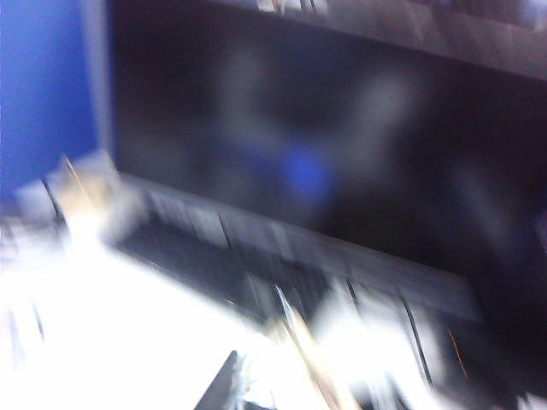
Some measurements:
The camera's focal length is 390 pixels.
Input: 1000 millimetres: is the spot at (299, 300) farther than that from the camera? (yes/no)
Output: no
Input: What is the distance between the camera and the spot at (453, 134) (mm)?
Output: 469 millimetres
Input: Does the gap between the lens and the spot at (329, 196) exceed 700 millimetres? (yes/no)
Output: no
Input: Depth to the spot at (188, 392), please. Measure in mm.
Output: 543 millimetres
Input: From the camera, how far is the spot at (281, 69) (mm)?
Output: 474 millimetres
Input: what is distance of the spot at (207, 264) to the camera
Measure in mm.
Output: 678 millimetres
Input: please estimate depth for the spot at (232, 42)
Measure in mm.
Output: 472 millimetres
